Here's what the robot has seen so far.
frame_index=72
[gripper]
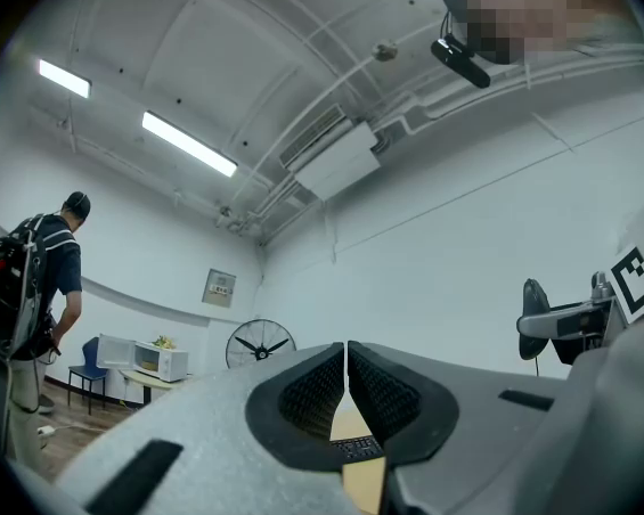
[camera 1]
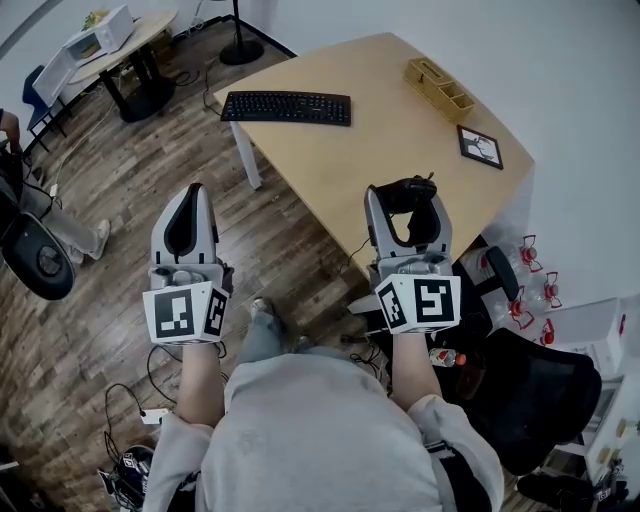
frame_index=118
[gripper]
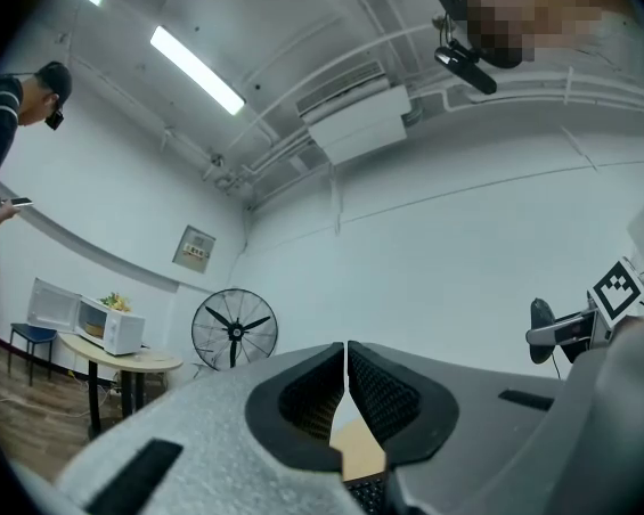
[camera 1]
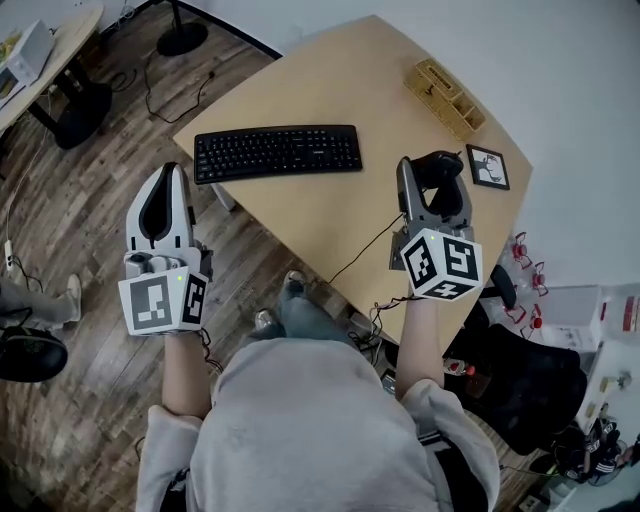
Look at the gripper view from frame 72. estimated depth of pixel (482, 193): 0.97 meters
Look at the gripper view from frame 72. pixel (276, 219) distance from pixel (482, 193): 2.84 meters
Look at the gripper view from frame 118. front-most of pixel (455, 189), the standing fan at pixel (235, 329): pixel (455, 189)
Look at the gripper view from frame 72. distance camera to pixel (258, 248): 3.24 meters
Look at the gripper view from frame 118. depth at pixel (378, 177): 1.59 meters
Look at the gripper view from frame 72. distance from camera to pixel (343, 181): 1.84 meters
